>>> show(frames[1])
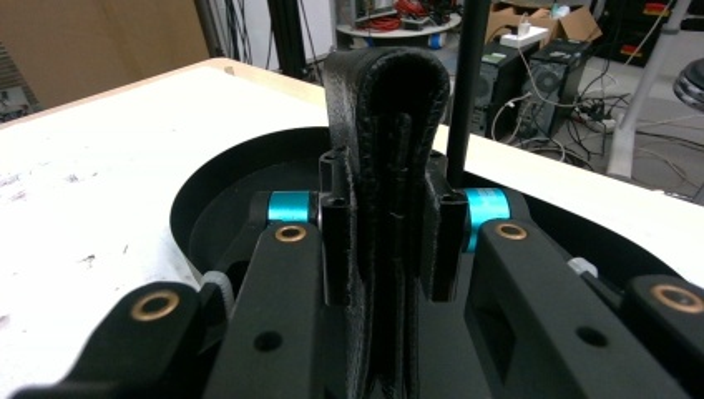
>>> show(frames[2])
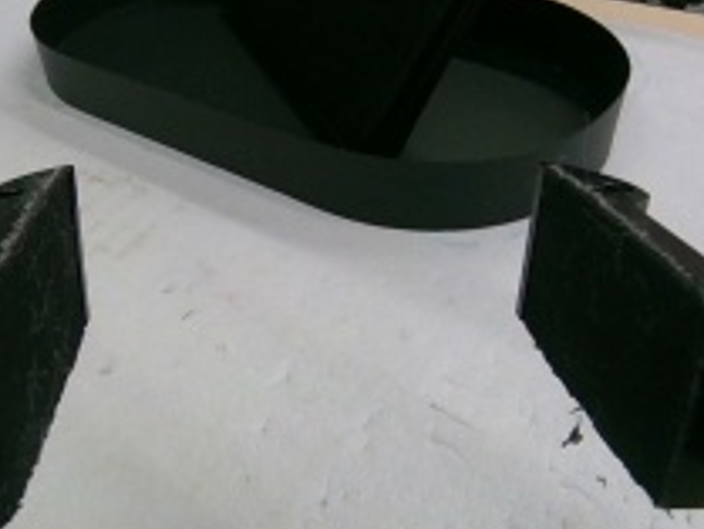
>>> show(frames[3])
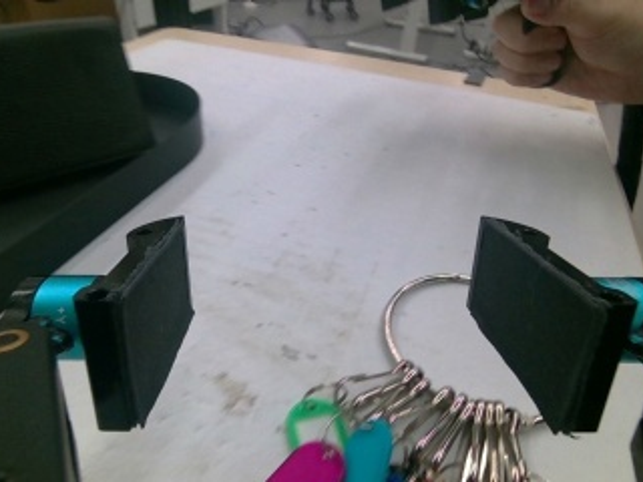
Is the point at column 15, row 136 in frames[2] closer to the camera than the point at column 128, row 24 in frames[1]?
Yep.
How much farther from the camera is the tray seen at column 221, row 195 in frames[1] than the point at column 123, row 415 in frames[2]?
5.8 centimeters.
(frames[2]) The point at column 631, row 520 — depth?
18.9 centimeters.
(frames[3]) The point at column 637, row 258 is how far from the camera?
26.8 centimeters.
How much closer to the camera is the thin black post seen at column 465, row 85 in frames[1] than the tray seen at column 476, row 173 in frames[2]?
7.3 centimeters.
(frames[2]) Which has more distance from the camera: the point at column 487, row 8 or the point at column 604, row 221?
The point at column 487, row 8.
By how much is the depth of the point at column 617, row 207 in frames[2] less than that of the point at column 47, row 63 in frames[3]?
16.7 centimeters.
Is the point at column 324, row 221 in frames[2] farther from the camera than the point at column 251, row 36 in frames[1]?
Nope.
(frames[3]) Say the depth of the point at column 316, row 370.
18.9 centimeters.
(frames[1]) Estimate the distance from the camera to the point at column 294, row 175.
28.7 centimeters.
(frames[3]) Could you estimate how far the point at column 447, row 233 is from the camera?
27.1 centimeters.
